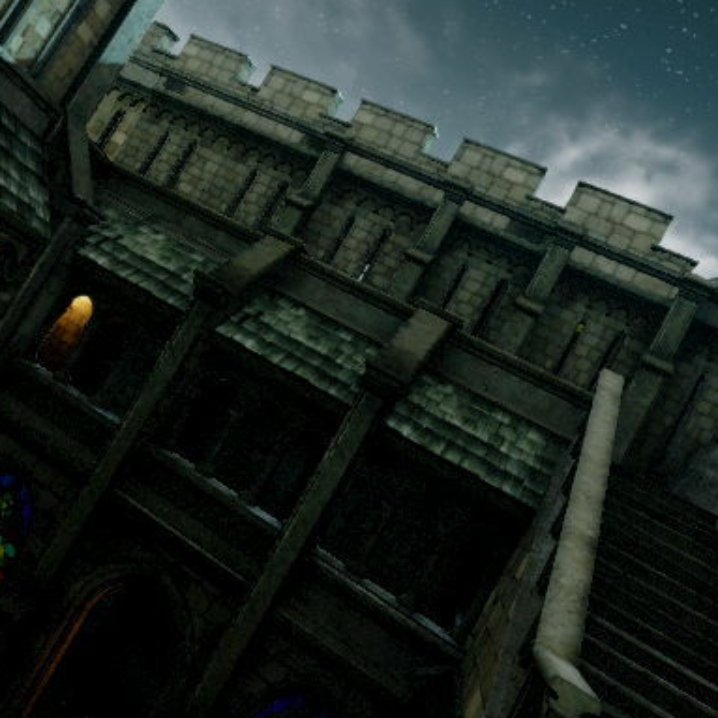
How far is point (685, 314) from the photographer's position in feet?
45.6

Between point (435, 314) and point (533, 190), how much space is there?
5699mm

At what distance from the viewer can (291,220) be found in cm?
1544

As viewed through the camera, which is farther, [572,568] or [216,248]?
[216,248]

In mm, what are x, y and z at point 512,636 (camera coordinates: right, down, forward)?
(1651, 3046, 6803)

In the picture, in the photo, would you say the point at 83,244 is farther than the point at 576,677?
Yes

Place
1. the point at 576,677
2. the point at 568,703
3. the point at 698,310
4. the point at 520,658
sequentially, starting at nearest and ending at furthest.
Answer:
1. the point at 568,703
2. the point at 576,677
3. the point at 520,658
4. the point at 698,310

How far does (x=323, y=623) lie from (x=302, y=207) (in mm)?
10037

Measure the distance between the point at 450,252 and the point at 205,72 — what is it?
913 centimetres

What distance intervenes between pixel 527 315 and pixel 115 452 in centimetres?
933

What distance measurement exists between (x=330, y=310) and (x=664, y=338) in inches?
295

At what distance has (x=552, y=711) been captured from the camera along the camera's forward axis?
453cm

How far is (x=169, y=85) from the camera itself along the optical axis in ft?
56.9

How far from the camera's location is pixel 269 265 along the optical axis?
1143 centimetres

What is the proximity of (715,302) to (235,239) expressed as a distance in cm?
1058

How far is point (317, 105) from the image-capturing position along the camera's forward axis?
1645 cm

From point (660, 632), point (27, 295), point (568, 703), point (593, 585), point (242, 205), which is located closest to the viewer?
point (568, 703)

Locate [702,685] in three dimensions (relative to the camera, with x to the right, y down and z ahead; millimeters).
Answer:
(3796, 3649, 7134)

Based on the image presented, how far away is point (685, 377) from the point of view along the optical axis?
13905 mm

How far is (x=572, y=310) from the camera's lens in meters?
14.6

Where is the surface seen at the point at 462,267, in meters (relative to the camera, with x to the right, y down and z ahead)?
(2.48, -2.30, 15.18)

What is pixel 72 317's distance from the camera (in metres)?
16.1
